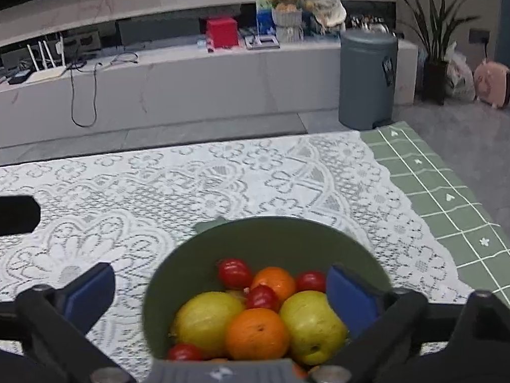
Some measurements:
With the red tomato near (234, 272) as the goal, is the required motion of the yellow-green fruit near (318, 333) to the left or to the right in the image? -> Left.
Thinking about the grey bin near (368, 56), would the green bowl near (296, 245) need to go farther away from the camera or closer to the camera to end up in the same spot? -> Farther.
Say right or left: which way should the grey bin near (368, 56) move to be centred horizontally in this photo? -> Left.
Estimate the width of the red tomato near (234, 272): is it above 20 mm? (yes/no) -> Yes.
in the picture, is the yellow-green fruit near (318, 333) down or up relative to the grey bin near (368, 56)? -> Down.
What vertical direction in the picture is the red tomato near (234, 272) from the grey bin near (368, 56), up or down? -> Down.
